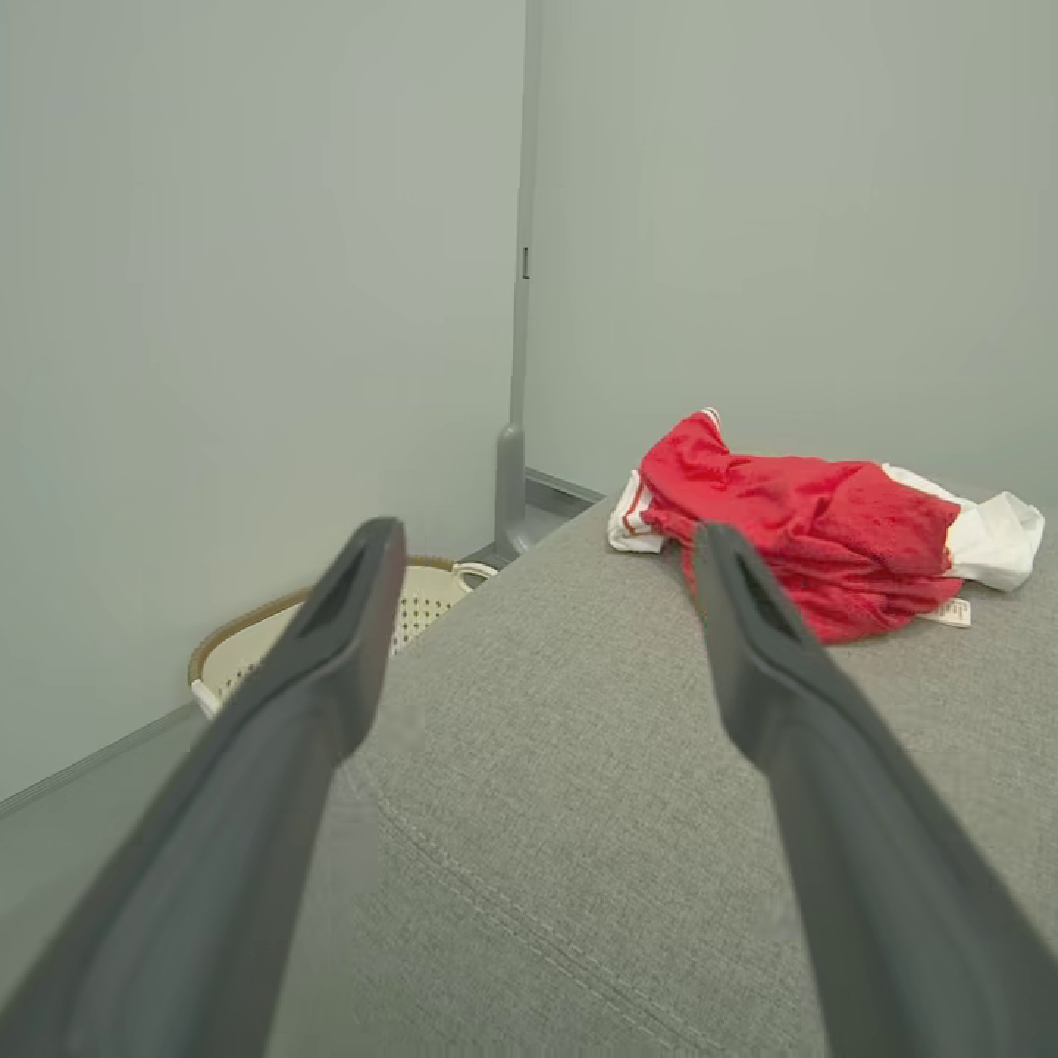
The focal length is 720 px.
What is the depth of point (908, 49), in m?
0.71
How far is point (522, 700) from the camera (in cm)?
33.5
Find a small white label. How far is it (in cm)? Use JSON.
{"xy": [952, 614], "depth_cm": 37.9}
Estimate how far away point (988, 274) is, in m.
0.74
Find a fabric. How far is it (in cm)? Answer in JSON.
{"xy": [848, 531], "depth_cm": 35.1}
